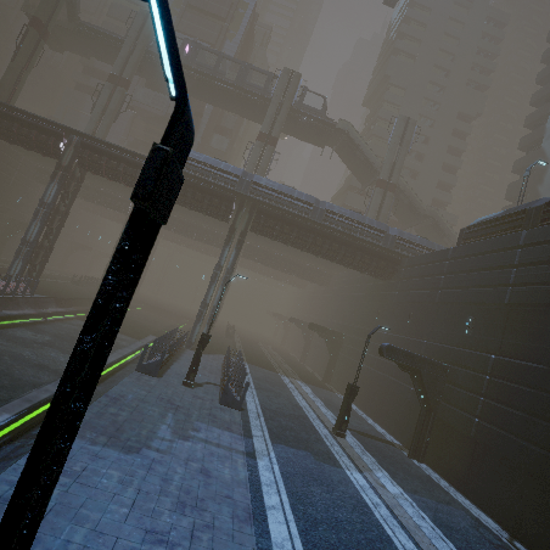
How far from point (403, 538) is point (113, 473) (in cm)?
765

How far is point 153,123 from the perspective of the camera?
53592 millimetres

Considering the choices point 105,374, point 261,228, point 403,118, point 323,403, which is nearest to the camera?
point 105,374

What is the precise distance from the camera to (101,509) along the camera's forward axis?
748cm

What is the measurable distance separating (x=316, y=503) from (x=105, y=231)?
76464 mm

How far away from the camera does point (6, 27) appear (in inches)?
2466

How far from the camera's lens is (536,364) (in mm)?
15025

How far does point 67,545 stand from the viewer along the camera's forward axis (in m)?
6.31

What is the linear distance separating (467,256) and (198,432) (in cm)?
1720

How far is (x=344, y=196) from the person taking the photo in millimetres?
56425

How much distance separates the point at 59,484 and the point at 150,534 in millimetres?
2062

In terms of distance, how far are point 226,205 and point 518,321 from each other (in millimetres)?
20275

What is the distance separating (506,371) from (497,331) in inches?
87.9

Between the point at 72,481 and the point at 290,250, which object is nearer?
the point at 72,481

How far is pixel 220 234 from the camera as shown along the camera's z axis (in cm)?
4885

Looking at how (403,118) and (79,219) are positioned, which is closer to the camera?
(403,118)

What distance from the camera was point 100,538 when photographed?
22.1 feet

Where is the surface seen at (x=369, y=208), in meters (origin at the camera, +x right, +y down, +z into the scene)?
(10.30, -7.36, 41.97)

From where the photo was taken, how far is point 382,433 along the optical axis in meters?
23.4

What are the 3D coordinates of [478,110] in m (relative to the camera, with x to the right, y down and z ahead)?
(32.55, -26.46, 60.39)

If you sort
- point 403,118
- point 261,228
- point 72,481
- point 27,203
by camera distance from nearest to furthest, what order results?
point 72,481 → point 261,228 → point 403,118 → point 27,203

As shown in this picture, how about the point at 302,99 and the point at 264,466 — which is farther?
the point at 302,99

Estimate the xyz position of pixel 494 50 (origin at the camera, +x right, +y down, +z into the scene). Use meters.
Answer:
(36.00, -36.91, 61.40)
